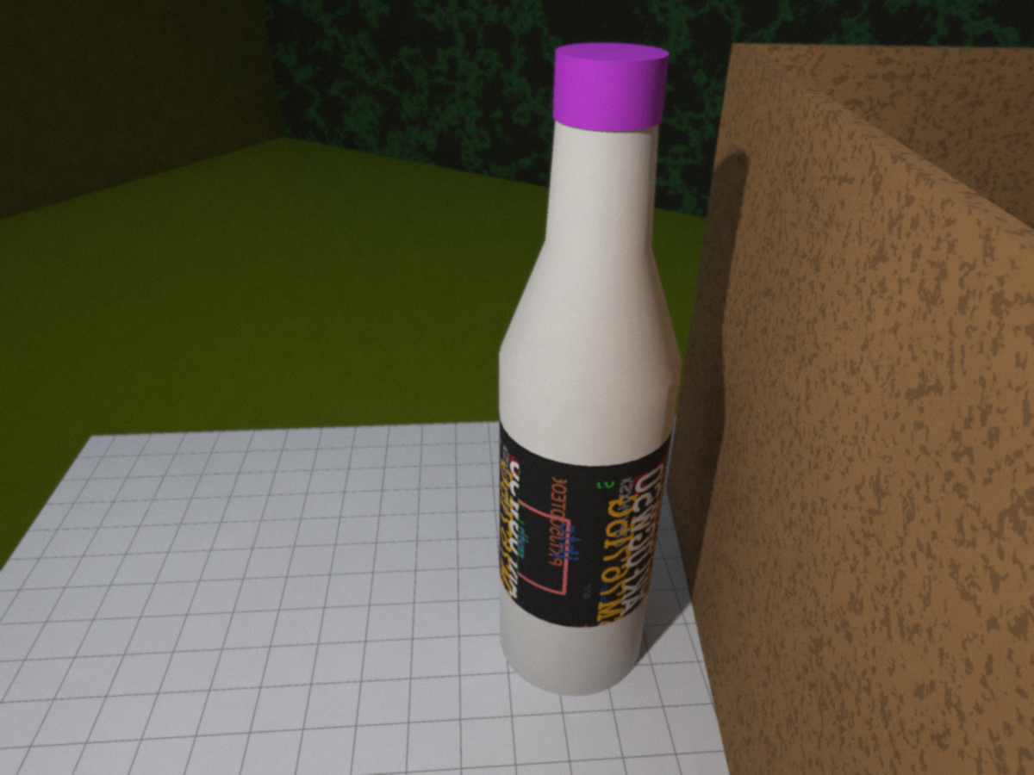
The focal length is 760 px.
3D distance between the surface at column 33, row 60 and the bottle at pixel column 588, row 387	370.4 cm
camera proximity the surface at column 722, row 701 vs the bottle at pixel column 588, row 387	the bottle at pixel column 588, row 387
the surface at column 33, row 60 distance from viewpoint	307.1 cm
